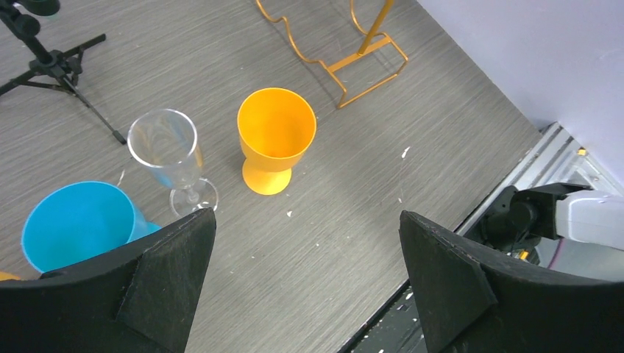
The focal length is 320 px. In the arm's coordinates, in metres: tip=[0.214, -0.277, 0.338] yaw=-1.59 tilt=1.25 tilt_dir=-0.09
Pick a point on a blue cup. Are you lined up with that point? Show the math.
Blue cup: pixel (85, 220)
Spot straight below the gripper: (259, 273)
Gap right in the picture ≈ -0.187 m
Gap up in the picture ≈ 0.039 m
Picture right, in the arm's axes = (cos(yaw), sin(yaw)) = (cos(-1.59), sin(-1.59)) = (-0.019, -1.000)
Picture up, in the arm's axes = (-sin(yaw), cos(yaw)) = (1.000, -0.019)
Move = gap right × picture right + gap up × picture up = -0.187 × (-0.019, -1.000) + 0.039 × (1.000, -0.019) = (0.043, 0.186) m
Target = tip + move = (0.214, -0.277) + (0.043, 0.186) = (0.257, -0.091) m
Length of the move = √(0.043² + 0.186²) = 0.191 m
Lined up (within 0.02 m)? 0.191 ≥ 0.02, so no
